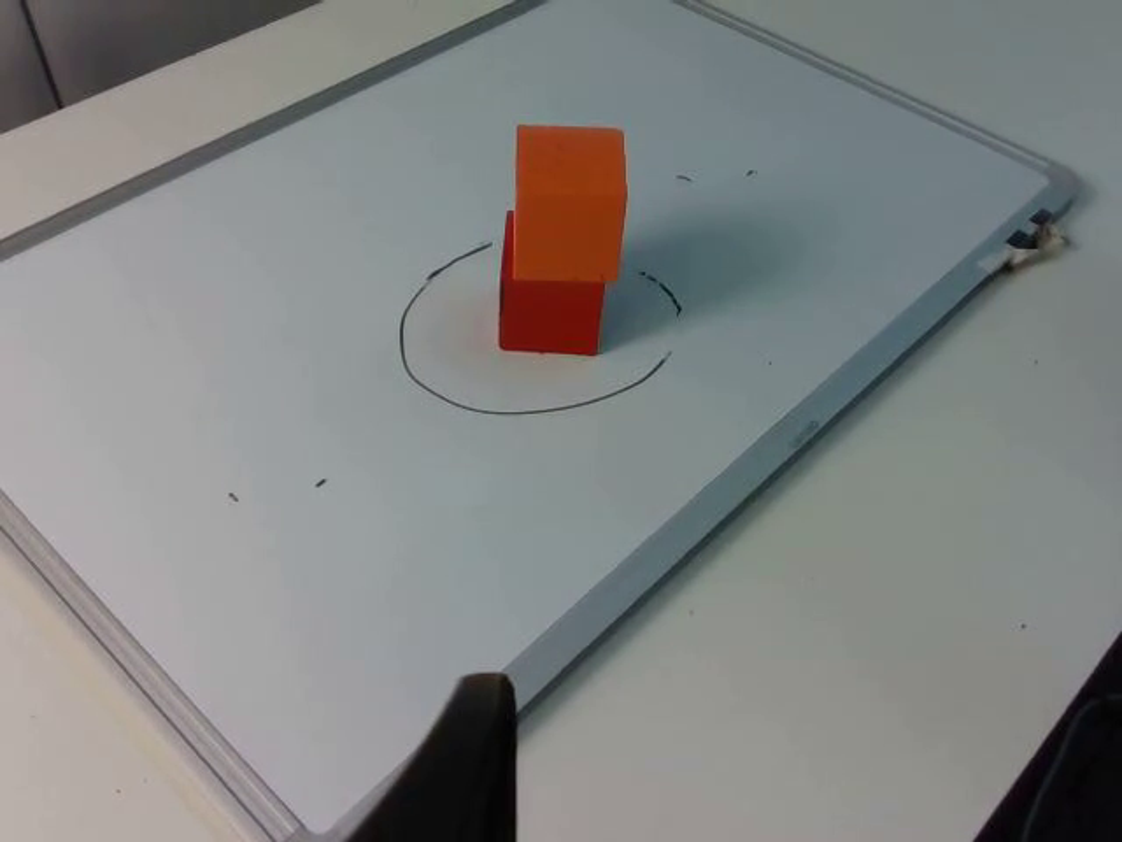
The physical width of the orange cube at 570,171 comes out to 48 millimeters.
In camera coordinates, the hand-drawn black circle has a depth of 518 millimeters.
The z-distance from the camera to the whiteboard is 466 millimeters.
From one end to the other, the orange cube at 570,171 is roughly 69 millimeters.
